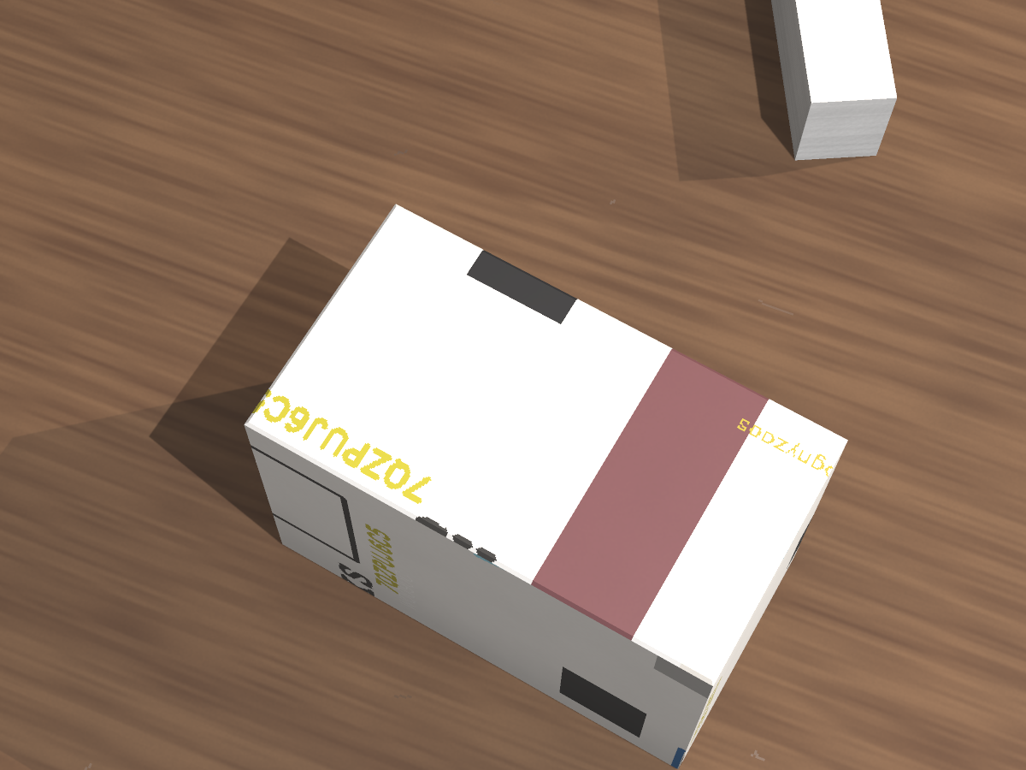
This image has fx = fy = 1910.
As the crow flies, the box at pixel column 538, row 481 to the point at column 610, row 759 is 9.5 cm.
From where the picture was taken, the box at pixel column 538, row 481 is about 41.0 cm away.
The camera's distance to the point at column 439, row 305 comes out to 42.6 cm.
